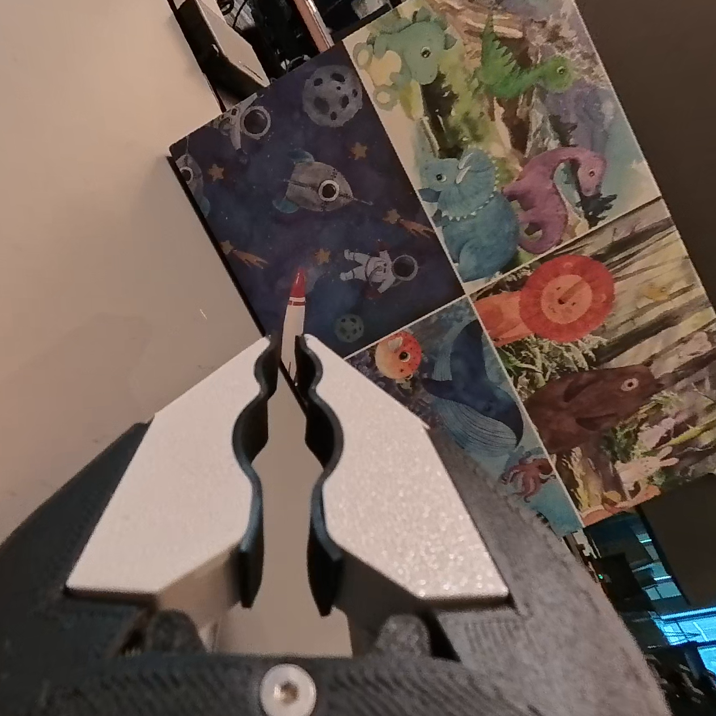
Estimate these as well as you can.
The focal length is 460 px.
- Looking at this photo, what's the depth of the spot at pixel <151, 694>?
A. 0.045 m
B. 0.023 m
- A
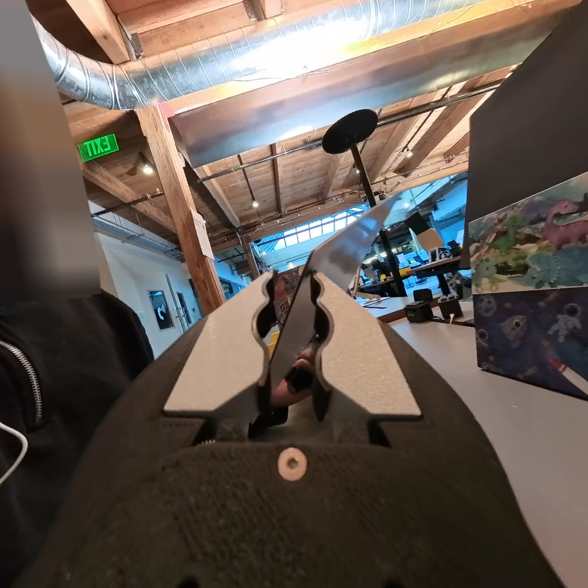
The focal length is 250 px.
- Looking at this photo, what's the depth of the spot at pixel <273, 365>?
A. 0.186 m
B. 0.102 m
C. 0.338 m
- A
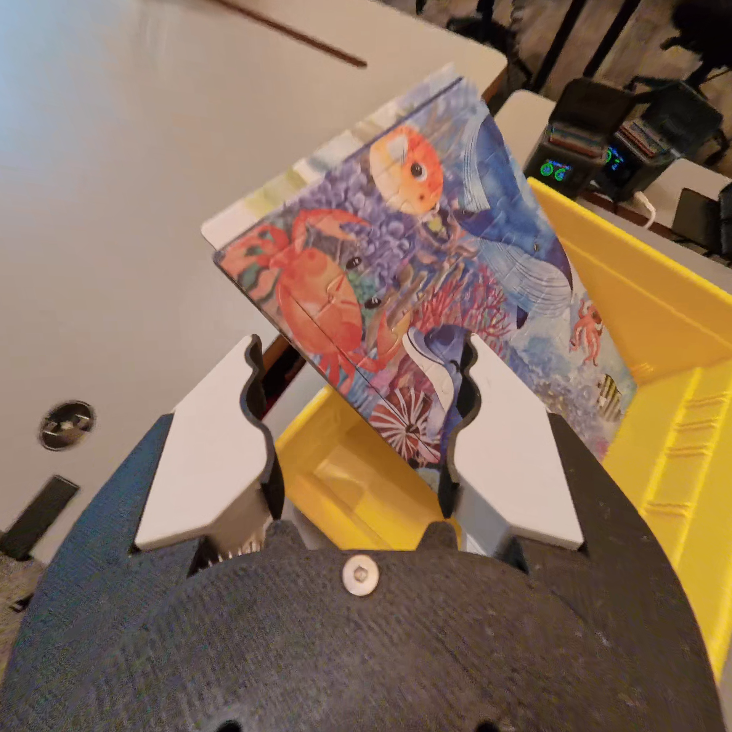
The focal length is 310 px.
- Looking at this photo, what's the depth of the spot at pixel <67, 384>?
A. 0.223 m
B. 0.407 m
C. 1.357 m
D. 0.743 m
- A
